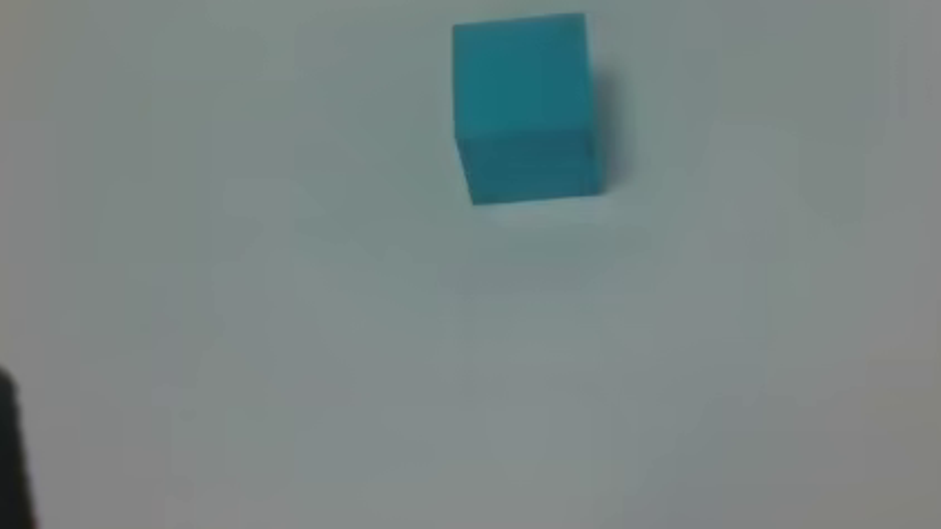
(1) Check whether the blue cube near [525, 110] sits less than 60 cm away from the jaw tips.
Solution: Yes
